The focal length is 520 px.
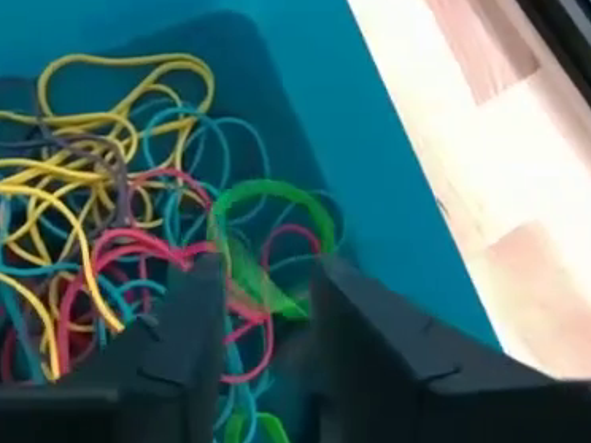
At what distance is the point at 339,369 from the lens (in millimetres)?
94

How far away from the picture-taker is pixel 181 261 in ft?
0.624

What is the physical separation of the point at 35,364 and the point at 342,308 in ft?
0.444

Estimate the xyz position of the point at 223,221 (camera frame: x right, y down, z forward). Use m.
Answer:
(-0.030, 0.000, 0.208)

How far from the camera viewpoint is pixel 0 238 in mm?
173

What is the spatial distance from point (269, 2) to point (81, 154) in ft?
0.327

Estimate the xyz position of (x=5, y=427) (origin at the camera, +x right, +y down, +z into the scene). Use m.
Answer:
(-0.019, 0.014, 0.033)

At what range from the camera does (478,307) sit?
6.72 inches

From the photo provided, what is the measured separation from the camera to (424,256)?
18.4cm

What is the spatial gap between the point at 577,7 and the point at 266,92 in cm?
14.8

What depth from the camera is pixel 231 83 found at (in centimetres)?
22.4

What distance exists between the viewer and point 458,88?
24.8 cm

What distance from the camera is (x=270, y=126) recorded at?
226 mm

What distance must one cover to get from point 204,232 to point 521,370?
0.152 meters

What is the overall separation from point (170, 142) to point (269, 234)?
0.056 metres

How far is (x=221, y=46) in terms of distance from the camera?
0.224m

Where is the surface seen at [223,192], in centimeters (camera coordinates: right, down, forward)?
(-3.1, -1.2, 21.4)

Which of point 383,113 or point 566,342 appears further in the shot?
point 566,342

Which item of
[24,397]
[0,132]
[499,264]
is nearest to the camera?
[24,397]

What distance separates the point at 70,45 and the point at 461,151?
0.583ft

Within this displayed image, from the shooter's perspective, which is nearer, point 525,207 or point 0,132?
point 0,132

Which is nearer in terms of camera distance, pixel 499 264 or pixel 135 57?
pixel 135 57

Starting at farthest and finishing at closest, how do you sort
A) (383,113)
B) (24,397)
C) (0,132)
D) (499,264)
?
(499,264) > (0,132) > (383,113) > (24,397)
